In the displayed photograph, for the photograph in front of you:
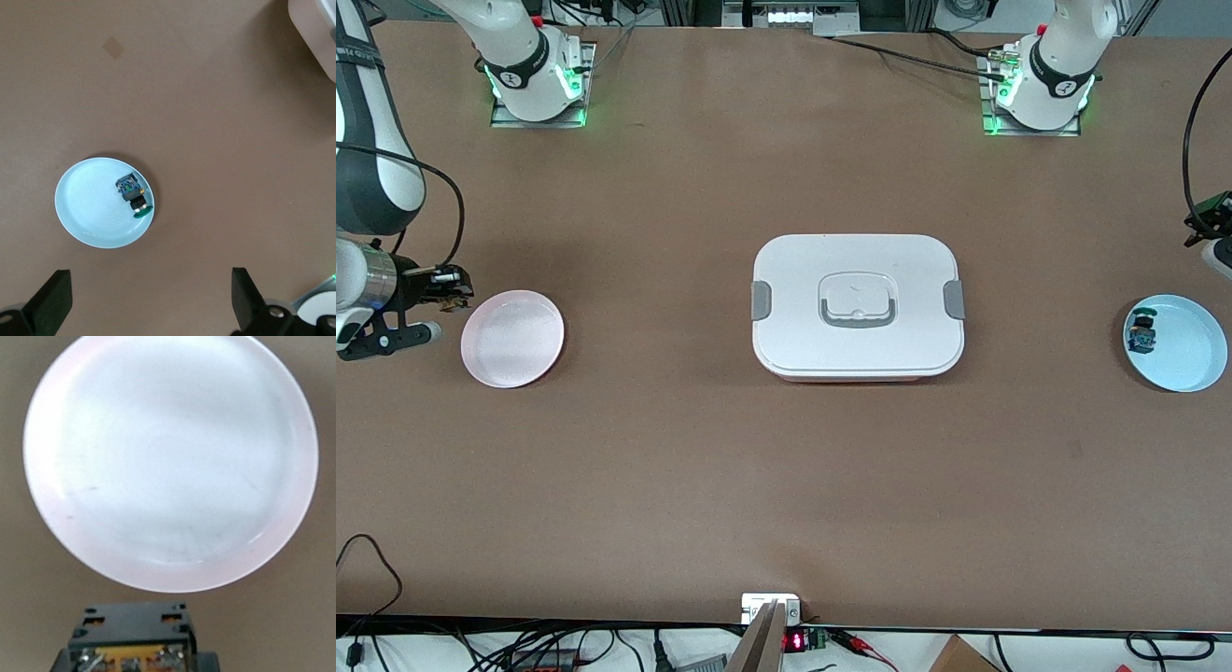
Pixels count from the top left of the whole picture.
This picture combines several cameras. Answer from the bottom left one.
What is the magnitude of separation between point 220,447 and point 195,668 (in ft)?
0.642

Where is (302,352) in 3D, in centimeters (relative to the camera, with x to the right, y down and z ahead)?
(8.1, -9.0, 28.8)

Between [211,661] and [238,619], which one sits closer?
[211,661]

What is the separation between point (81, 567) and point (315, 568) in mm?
171

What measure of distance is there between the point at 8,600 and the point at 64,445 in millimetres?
143

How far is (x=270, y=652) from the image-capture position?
14.76 inches

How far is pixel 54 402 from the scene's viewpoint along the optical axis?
0.307m

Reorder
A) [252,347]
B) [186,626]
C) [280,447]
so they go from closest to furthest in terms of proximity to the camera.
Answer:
[186,626] < [252,347] < [280,447]

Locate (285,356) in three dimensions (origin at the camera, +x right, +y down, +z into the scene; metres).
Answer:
(0.071, -0.089, 0.290)

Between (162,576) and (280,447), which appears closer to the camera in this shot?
(280,447)

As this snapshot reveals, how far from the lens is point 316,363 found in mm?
289

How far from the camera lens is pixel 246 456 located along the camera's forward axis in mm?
313

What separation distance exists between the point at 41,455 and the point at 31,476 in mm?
15

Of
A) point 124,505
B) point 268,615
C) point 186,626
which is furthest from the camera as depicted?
point 268,615

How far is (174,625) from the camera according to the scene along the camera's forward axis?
0.139 m

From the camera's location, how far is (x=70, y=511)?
0.338 meters

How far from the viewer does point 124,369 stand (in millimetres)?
298

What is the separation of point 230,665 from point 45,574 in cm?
16.2

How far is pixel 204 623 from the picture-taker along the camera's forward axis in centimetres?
37.1

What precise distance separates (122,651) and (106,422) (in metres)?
0.211

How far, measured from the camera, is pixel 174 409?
30.7 centimetres

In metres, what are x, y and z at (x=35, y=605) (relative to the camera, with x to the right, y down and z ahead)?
(-0.104, 0.080, 0.382)

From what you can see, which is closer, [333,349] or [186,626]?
[186,626]
